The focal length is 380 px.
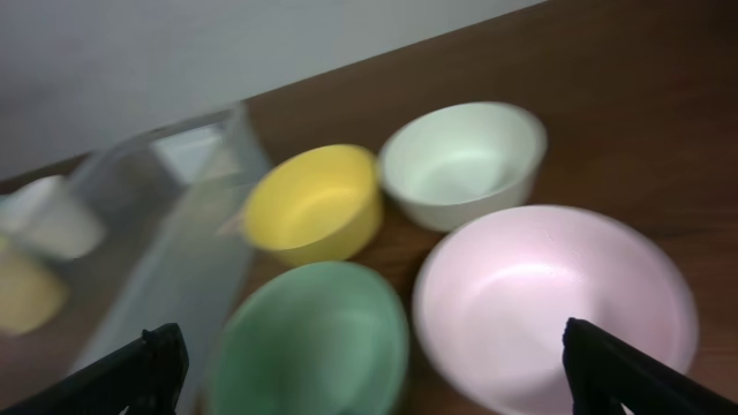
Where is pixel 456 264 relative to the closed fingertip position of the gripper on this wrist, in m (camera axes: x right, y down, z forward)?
(0.056, 0.001, 0.136)

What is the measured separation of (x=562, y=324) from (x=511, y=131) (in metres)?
0.154

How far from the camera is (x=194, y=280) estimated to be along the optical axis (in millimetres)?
266

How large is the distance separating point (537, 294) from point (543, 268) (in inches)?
0.68

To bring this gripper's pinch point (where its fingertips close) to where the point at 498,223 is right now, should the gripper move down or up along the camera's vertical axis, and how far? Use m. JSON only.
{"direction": "up", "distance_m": 0.024}

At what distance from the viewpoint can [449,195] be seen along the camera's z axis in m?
0.318

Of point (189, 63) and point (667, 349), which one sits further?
point (189, 63)

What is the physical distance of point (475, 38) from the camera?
1.676ft

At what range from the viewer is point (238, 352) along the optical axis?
0.233 m

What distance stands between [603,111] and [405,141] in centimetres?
17.9

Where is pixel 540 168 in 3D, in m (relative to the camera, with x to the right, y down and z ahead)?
(0.144, -0.031, 0.307)

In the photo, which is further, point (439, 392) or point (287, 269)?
point (287, 269)

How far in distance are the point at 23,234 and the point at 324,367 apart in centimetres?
39.2

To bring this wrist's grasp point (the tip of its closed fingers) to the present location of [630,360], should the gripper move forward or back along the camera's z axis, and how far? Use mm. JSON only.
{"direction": "back", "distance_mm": 23}

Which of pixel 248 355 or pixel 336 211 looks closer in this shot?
pixel 248 355

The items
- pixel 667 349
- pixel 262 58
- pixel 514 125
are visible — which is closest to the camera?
pixel 667 349

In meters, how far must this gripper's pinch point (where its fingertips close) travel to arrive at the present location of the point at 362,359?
0.161

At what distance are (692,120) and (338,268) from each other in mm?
297

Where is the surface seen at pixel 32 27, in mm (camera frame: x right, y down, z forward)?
(-534, -287, 596)

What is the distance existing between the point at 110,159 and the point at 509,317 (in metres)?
0.409

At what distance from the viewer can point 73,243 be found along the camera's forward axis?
444 millimetres

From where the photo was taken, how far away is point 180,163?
426 mm

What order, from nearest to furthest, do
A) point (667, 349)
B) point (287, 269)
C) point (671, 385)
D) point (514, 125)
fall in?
point (671, 385)
point (667, 349)
point (514, 125)
point (287, 269)

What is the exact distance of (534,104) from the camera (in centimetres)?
36.9

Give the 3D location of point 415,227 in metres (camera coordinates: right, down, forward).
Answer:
(0.041, 0.018, 0.308)

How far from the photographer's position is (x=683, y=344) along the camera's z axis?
157 mm

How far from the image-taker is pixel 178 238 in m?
0.250
